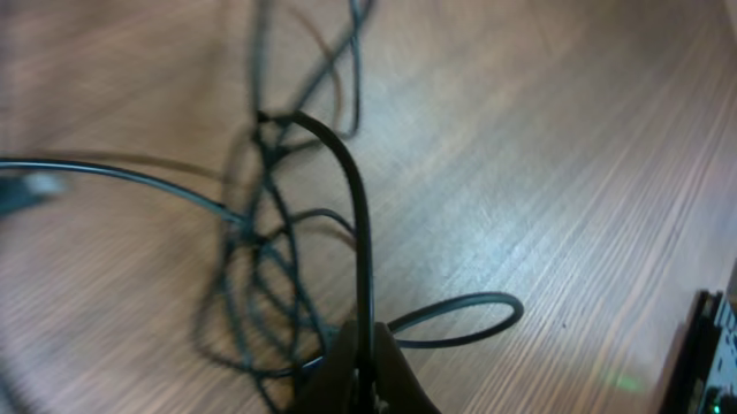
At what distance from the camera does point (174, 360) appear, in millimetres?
150 millimetres
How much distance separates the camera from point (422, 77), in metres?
0.229 metres
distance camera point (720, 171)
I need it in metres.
0.500 metres
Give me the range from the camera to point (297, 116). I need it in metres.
0.180 metres
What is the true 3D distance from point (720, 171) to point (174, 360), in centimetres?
66.5 centimetres
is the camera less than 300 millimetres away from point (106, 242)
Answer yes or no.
yes
